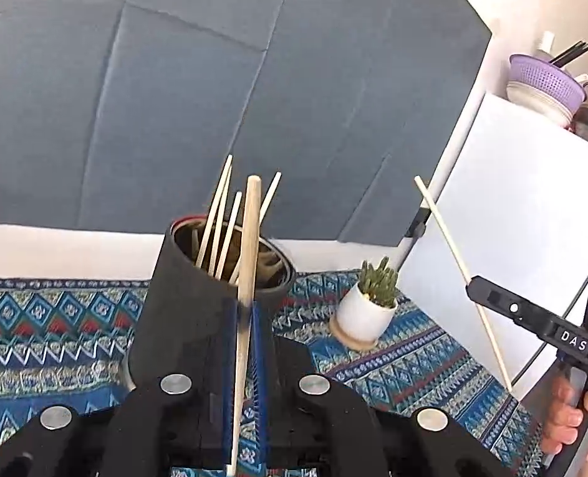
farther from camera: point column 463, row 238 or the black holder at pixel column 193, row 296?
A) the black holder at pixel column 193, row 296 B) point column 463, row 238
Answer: B)
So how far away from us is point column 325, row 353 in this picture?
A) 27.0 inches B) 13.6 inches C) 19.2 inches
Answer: C)
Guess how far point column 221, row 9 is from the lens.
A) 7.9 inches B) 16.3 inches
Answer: B)
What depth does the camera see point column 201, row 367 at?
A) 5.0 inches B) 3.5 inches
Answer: B)
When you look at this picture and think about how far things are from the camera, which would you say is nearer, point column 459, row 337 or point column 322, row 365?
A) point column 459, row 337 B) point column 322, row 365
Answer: B)
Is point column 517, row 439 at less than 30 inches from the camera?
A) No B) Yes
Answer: B)
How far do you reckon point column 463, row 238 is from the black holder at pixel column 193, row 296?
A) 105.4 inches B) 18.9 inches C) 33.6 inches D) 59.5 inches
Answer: C)
